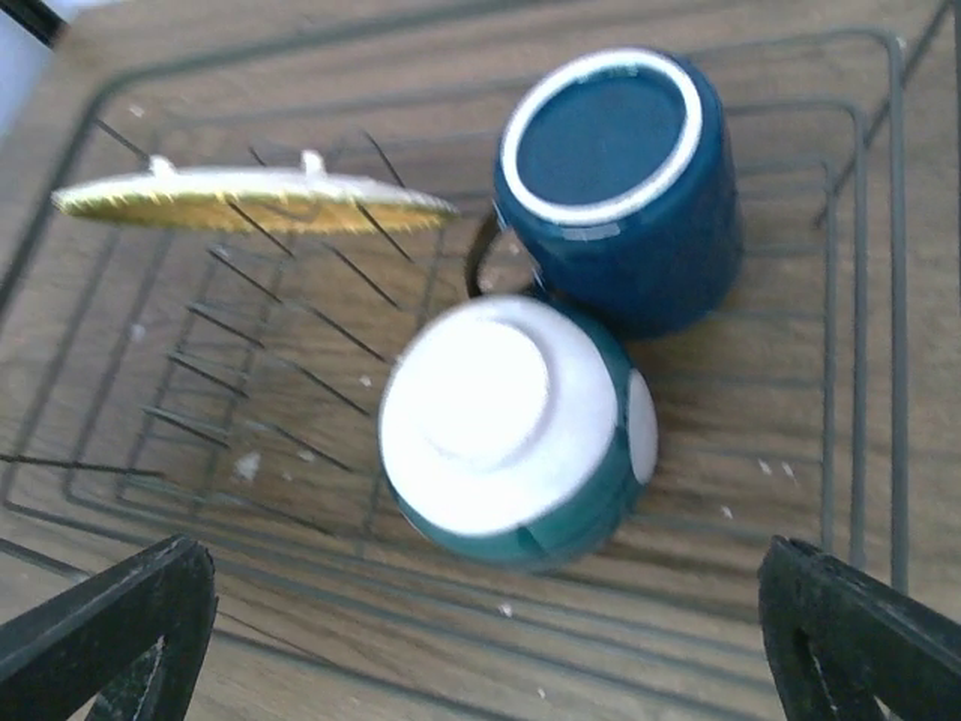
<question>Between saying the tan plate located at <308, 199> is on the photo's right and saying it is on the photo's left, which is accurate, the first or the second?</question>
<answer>The second</answer>
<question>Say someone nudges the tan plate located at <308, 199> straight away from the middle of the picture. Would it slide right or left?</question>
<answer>Left</answer>
